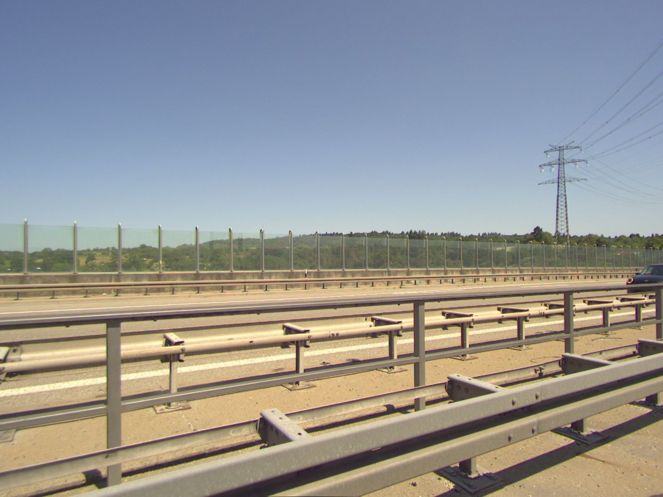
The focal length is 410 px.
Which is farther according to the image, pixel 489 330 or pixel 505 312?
pixel 489 330

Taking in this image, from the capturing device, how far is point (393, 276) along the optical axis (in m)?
29.2

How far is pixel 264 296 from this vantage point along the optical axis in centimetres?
1858

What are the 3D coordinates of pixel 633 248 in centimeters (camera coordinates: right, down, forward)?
(3750, -1, 5252)

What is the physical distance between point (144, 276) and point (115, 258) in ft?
5.51

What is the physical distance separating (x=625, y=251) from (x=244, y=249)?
48.4m

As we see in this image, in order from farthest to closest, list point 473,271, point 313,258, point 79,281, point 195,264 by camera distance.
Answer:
point 473,271, point 313,258, point 195,264, point 79,281

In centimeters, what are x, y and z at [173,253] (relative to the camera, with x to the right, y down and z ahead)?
(-872, 24, 2217)

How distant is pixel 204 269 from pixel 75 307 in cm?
923

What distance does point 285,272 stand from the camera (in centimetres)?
2574

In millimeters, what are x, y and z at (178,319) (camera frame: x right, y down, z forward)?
(-3952, 1773, 10330)

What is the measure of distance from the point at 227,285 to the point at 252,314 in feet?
41.7

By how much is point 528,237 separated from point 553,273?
17.0 feet

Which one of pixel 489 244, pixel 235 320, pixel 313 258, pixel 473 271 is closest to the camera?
pixel 235 320

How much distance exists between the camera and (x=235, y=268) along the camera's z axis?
24.1 metres

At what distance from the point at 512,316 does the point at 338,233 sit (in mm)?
21959

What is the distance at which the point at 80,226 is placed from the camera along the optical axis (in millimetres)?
19739

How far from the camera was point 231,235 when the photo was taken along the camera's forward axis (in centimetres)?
2397

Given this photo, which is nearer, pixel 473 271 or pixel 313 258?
pixel 313 258

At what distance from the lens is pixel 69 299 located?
17.5 metres

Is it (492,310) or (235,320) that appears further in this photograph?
(235,320)

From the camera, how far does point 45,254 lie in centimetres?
1892

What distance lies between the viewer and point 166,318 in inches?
423
